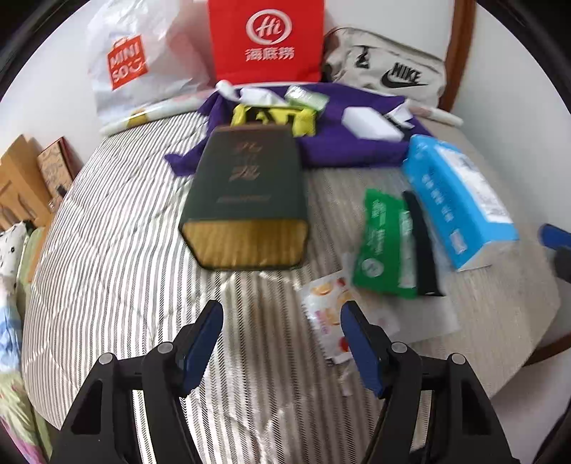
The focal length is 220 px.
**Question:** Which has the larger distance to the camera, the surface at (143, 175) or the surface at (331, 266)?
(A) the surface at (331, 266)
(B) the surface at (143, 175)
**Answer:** B

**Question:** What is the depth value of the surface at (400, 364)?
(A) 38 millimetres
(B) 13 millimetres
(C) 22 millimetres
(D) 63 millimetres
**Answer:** D

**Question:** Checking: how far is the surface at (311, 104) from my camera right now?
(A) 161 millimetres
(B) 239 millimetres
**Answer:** B

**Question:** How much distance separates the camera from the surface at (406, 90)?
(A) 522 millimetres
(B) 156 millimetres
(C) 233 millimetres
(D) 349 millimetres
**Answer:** D

